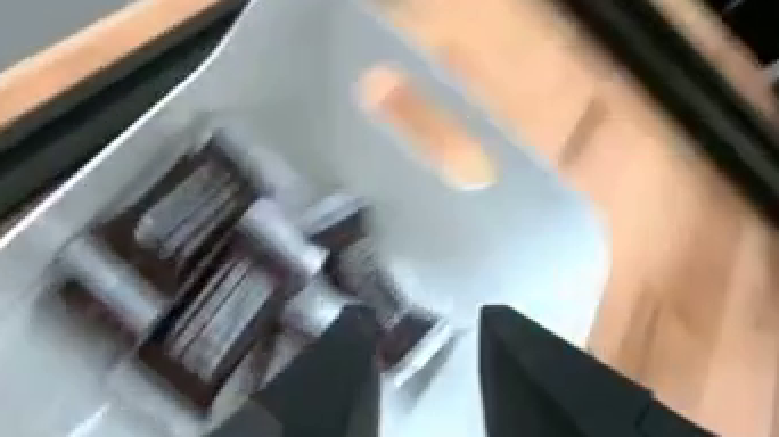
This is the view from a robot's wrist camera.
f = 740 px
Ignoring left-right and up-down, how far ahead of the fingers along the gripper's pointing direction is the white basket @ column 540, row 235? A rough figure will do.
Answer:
Around 0.14 metres to go.
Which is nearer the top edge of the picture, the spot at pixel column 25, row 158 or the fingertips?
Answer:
The spot at pixel column 25, row 158 is closer to the top edge than the fingertips.
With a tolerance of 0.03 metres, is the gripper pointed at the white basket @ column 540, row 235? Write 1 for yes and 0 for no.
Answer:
0
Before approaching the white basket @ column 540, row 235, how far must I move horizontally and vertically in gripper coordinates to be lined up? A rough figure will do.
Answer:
It's 0.05 metres right and 0.04 metres down in the gripper's frame.
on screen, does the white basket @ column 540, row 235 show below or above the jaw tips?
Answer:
In the picture, the white basket @ column 540, row 235 is above the jaw tips.
